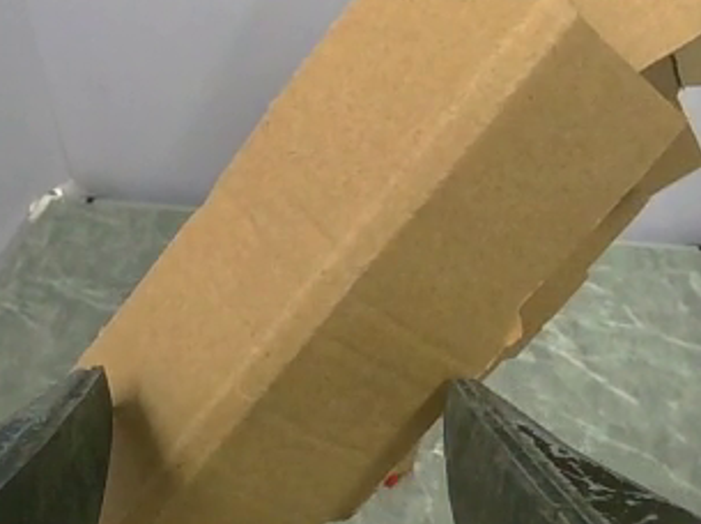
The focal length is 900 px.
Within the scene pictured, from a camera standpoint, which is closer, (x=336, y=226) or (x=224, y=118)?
(x=336, y=226)

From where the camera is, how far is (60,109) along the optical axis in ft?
2.936

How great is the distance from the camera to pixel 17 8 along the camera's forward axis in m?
0.816

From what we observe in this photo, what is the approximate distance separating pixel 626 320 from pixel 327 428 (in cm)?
64.1

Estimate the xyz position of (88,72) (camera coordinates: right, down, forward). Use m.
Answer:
(-0.255, -0.184, 0.862)

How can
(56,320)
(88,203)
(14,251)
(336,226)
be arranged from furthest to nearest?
1. (88,203)
2. (14,251)
3. (56,320)
4. (336,226)

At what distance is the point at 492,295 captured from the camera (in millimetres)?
152

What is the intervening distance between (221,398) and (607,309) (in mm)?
660

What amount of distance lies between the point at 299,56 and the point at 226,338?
2.287ft

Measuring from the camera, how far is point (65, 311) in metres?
0.779

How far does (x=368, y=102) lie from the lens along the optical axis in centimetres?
14.8

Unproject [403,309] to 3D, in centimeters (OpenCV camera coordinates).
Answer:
(0.8, 0.8, 14.7)

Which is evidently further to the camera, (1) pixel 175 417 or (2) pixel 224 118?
(2) pixel 224 118

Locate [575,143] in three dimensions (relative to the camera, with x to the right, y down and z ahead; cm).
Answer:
(3.5, -1.8, 14.2)

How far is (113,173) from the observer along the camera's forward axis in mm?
934

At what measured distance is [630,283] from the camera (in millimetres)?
788

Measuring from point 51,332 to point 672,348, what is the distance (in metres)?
0.512

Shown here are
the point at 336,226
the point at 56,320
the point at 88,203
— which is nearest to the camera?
the point at 336,226

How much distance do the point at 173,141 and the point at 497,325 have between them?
0.779m

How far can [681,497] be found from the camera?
0.618 metres

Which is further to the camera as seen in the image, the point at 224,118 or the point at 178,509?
the point at 224,118

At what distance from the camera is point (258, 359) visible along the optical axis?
0.472 ft

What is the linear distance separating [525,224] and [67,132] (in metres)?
0.836
